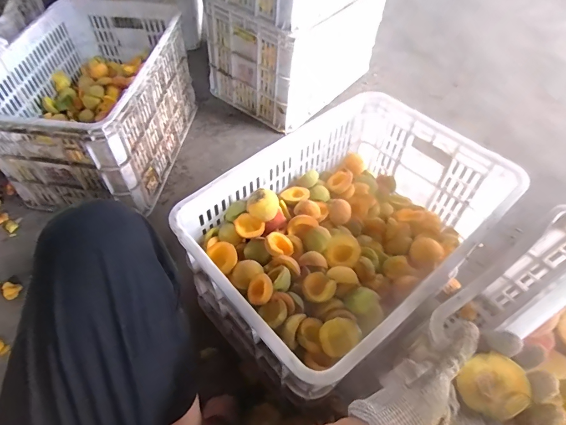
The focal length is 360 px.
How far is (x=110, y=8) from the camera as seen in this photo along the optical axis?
37.01 inches

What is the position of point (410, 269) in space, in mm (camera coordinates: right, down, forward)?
(224, 103, 645)

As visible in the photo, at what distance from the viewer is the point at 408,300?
47.0 centimetres

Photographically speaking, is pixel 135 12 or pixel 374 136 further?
pixel 135 12

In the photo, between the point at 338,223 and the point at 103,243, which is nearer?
the point at 103,243

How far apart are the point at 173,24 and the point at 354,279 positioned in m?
0.754

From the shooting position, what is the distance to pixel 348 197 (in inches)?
28.70

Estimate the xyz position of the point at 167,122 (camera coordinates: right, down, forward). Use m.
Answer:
(-0.297, -0.227, 0.927)

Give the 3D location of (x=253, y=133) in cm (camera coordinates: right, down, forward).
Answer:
(-9.0, -23.0, 108.3)

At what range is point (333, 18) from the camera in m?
0.986

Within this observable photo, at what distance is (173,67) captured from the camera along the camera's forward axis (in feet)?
3.084

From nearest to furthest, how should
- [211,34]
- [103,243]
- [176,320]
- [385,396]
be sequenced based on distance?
[385,396]
[103,243]
[176,320]
[211,34]

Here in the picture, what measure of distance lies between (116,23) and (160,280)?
82.4 centimetres

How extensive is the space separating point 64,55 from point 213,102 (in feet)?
1.379

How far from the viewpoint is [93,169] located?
2.433 feet

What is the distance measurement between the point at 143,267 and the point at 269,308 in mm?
211

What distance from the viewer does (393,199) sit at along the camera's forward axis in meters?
0.846

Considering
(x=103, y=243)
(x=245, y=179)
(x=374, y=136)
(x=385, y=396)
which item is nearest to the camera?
(x=385, y=396)

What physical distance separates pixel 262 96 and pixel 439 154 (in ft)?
1.806

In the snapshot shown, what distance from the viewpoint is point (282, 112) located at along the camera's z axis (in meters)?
1.039

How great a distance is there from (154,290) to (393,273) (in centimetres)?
41.0

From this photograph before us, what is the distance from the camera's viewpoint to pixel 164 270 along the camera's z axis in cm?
41.0

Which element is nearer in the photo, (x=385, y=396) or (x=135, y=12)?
(x=385, y=396)
